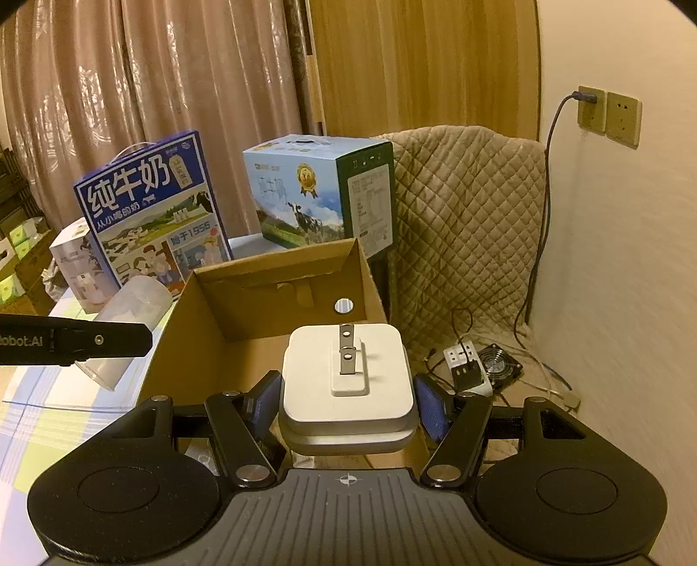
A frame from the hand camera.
Say whether the cardboard box at [279, 279] is located less than 60 centimetres from the camera that shot this. (yes/no) -> yes
Kindly provide the distance between the surface at [269, 393] and the cardboard box at [279, 279]. Answer in centimeters. Round it. Answer in a sentence. -> They're about 30 centimetres apart.
How far away from the viewer does the white square plug adapter at [346, 377] sit (centimeters)? Round it. Tell me briefly. -> About 12 centimetres from the camera.
So is the surface at [400, 180] further from the camera than 30 centimetres, would you say? (yes/no) -> yes
Along the viewing direction, how far away is the surface at [269, 393] (centimeters)? Round it. Tell me briefly. -> Looks like 11 centimetres.
Tell me which of the surface at [192, 476] and the surface at [470, 402] sits nearer to the lens. Answer in a sentence. -> The surface at [192, 476] is closer to the camera.
Find the distance between the surface at [439, 69] and the camera. Answer in centimeters. Round it. Tell me briefly. -> Roughly 53 centimetres from the viewpoint.
